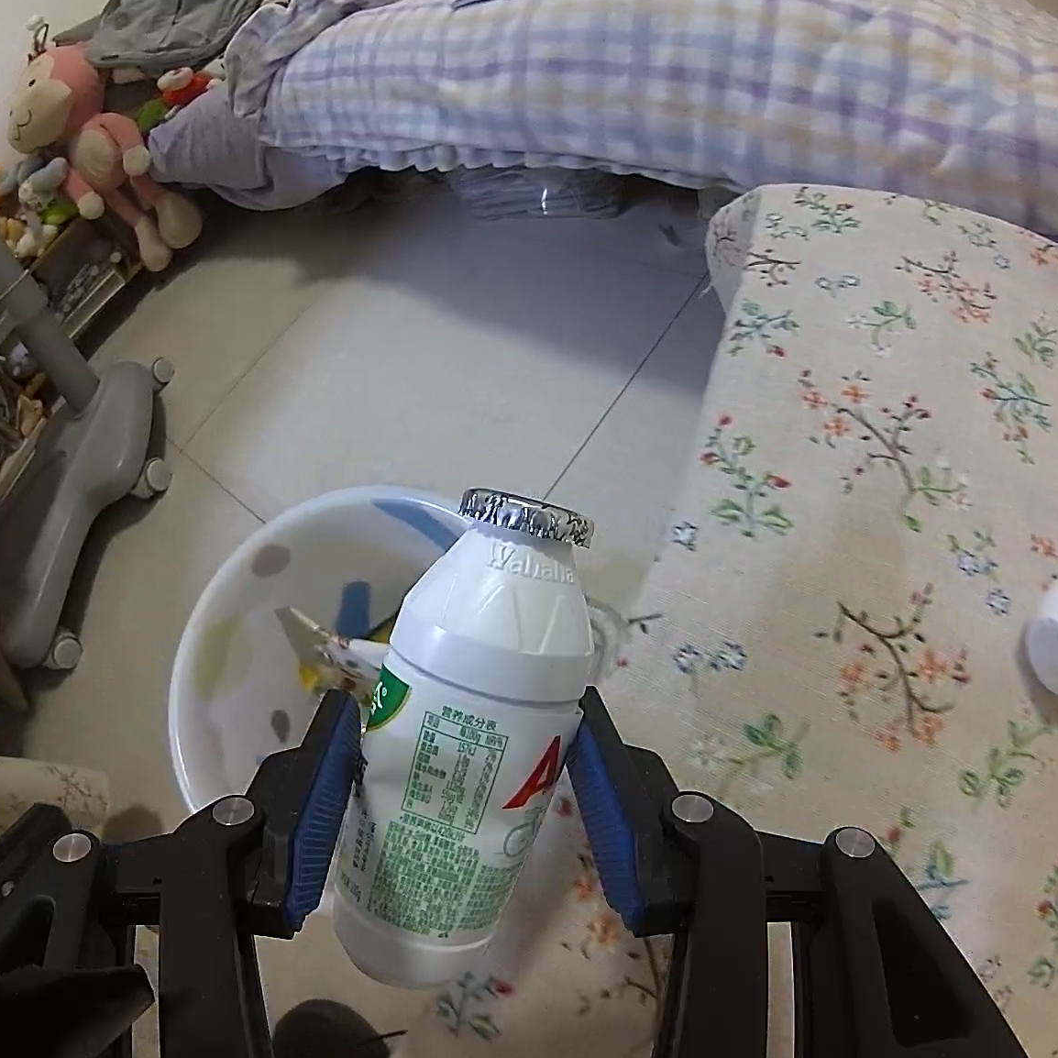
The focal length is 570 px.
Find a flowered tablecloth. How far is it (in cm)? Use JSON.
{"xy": [919, 466], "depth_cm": 15.8}
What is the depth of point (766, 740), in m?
0.149
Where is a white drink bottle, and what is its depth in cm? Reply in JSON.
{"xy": [469, 741], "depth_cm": 9.6}
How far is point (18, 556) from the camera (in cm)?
74.6
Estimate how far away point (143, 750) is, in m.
0.620
